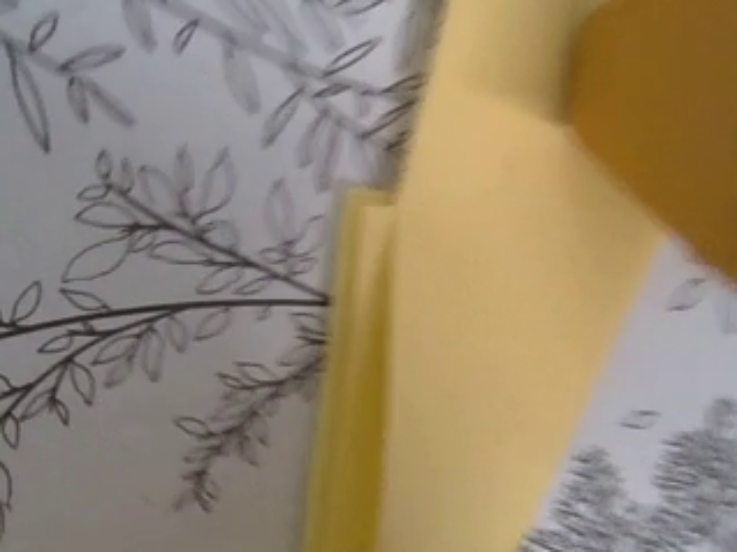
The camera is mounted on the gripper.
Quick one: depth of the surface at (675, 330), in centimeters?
13.3 cm
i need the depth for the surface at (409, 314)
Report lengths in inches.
4.3 in
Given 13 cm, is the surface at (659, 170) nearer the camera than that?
yes
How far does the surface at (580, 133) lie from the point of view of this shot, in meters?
0.111 m
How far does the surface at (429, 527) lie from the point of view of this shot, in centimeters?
11.5 cm
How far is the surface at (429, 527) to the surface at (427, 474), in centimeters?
0.7 cm
